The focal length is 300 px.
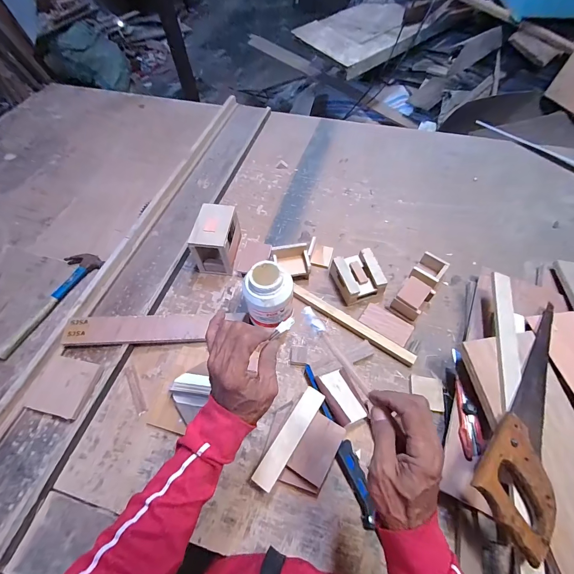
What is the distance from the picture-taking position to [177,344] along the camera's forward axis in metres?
0.63

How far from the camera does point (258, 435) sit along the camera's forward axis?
554mm

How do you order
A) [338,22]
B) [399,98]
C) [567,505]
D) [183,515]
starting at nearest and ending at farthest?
[183,515] → [567,505] → [338,22] → [399,98]

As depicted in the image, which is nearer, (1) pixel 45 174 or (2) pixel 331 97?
(1) pixel 45 174

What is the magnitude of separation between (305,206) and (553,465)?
0.73 m

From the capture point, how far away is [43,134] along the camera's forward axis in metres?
1.03

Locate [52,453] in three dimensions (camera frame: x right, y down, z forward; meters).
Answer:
(-0.412, 0.291, 0.528)

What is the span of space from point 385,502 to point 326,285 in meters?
0.48

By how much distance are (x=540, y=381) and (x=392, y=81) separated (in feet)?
5.47

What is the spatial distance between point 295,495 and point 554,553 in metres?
0.37

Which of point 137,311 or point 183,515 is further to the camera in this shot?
point 137,311

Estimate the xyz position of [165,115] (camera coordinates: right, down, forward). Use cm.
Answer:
(-45.9, -65.0, 114.0)

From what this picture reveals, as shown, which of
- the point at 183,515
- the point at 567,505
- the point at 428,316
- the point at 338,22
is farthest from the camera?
the point at 338,22

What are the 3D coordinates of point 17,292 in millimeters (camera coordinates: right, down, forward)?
(-645, 14, 721)

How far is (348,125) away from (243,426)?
1.03 meters

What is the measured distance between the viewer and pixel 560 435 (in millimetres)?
482

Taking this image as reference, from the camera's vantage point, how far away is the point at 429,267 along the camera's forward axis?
709mm

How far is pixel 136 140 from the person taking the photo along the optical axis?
3.376ft

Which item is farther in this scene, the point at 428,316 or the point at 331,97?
the point at 331,97

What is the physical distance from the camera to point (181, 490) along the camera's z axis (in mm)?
312

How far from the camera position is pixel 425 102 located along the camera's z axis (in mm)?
1583

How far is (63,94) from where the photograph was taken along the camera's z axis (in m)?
1.18

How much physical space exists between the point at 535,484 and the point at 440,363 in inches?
9.12
